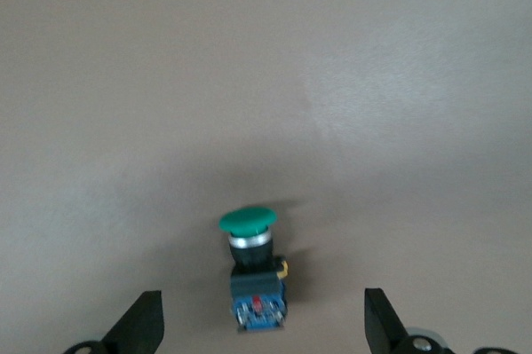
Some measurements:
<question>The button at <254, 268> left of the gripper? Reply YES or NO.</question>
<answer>YES</answer>
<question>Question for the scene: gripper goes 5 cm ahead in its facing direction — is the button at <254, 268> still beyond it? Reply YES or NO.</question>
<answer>YES</answer>
